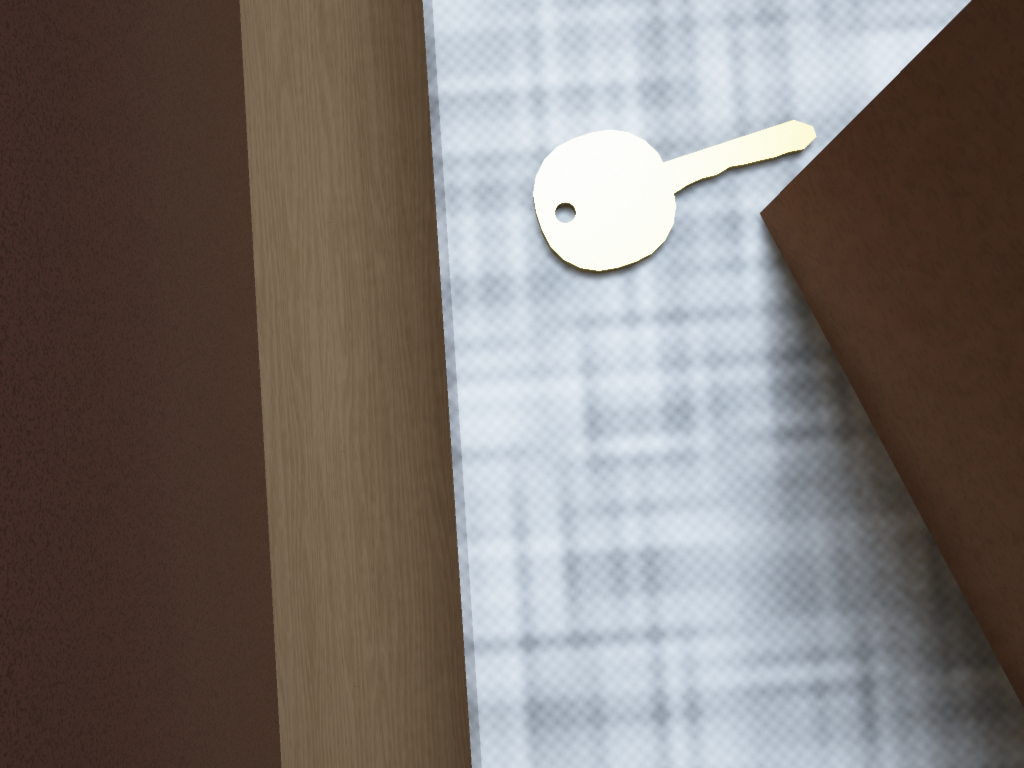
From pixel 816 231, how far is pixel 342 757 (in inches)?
33.04

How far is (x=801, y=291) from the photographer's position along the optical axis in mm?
223

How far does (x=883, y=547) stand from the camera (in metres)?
0.220

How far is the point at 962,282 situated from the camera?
6.03 inches

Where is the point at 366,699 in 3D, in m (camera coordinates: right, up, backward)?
(-0.118, -0.256, -0.950)

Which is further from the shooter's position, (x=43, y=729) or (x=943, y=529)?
(x=43, y=729)

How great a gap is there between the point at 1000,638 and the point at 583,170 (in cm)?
11.4

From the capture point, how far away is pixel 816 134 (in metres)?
0.225

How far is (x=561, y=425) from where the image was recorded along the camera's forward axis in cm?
22.2

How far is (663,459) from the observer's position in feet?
0.726

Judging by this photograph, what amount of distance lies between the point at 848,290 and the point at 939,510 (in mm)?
44

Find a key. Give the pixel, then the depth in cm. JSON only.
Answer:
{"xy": [634, 190], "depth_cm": 22.1}

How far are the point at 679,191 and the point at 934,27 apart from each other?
59 mm

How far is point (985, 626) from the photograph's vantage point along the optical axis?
0.216 metres

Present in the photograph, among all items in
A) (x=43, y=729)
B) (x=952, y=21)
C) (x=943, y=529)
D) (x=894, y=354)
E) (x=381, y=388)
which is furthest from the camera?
(x=381, y=388)

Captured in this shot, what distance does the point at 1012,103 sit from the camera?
12.1 centimetres

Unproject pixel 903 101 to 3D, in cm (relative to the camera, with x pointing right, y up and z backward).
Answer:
(4.8, 3.5, -14.4)

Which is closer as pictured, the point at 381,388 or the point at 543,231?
the point at 543,231
